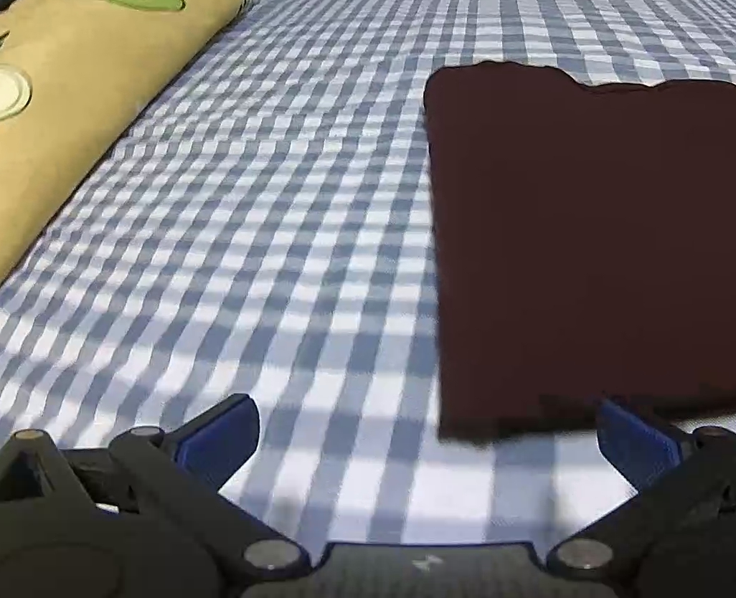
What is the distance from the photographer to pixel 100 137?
47.2 centimetres

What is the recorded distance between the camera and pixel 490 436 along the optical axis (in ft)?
0.746

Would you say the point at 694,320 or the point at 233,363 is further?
the point at 233,363

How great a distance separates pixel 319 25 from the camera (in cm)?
69.1

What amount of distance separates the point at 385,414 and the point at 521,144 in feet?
0.640

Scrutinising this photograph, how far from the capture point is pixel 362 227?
1.141 ft

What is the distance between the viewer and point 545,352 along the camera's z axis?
21.9 cm

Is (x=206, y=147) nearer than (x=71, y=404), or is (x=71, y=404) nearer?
(x=71, y=404)

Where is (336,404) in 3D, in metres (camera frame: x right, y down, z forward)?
(-0.015, 0.050, 0.252)

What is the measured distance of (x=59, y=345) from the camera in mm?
307

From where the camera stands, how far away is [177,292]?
1.076ft

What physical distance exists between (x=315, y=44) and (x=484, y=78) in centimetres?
32.5

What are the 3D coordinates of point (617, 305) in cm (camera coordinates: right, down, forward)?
(11.4, 0.4, 22.5)

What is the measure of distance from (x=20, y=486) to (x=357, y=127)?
0.418 meters

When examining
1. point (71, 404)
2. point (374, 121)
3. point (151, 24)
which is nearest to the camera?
point (71, 404)

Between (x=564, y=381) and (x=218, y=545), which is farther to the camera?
(x=564, y=381)

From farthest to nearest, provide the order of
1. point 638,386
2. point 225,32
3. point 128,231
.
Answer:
1. point 225,32
2. point 128,231
3. point 638,386

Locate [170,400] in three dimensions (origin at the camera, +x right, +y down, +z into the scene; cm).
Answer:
(-10.6, 5.4, 26.6)

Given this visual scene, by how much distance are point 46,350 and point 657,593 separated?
0.356 metres

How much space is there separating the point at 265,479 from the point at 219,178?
27.6cm

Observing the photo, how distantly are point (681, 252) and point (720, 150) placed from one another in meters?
0.124

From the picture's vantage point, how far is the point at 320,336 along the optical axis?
28.5cm

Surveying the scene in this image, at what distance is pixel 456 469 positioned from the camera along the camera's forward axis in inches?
8.61
